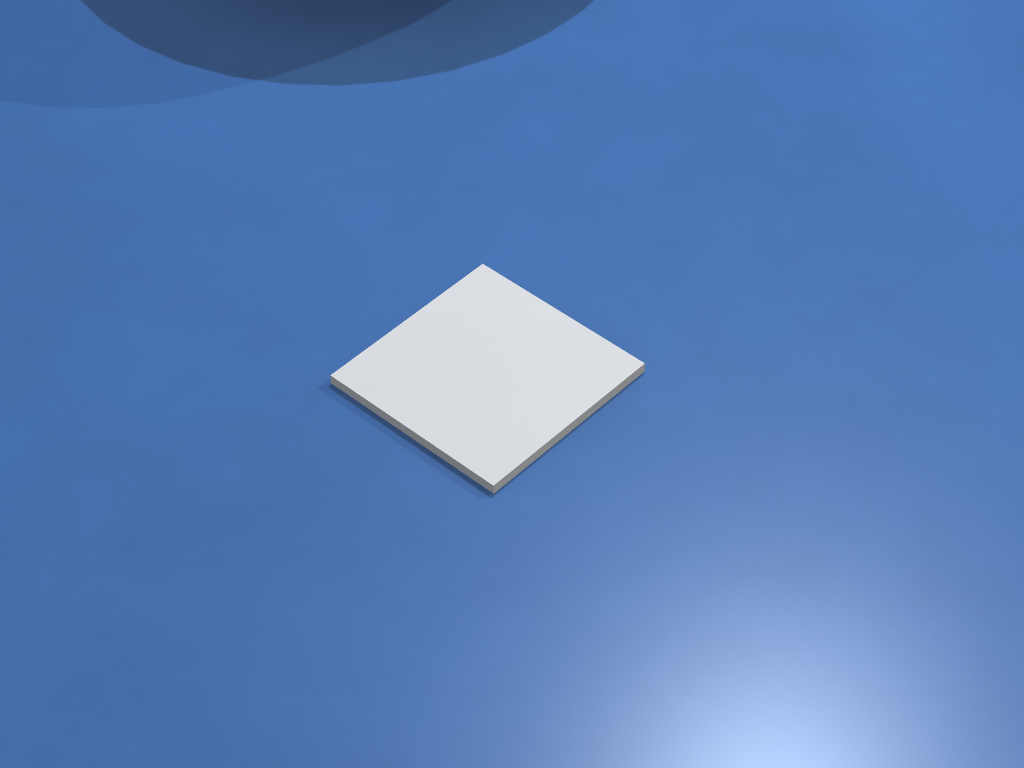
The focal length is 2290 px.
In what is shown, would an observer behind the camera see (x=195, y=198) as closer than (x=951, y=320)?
No

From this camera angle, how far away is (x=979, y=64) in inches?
28.29

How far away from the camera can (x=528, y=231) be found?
665 mm

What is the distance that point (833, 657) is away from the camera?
21.81 inches

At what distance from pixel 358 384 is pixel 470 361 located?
31 millimetres

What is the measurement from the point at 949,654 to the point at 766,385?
0.326 ft

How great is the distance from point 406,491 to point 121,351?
0.096 metres

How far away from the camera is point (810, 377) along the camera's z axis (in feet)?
2.039

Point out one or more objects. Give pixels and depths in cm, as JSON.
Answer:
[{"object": "tile", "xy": [488, 376], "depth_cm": 61.9}]

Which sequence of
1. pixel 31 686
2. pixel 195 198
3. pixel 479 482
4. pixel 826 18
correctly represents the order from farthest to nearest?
pixel 826 18 > pixel 195 198 > pixel 479 482 > pixel 31 686

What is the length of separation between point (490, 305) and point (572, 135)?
8.2cm

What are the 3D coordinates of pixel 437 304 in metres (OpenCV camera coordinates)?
(-0.021, -0.022, 0.639)

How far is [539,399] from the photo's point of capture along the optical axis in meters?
0.612

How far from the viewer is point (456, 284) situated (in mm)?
645

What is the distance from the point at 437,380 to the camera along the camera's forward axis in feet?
2.028

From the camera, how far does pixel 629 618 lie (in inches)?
22.17

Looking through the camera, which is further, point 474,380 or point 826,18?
point 826,18

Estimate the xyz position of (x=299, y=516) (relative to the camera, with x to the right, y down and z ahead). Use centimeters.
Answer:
(-5.5, 3.4, 58.8)
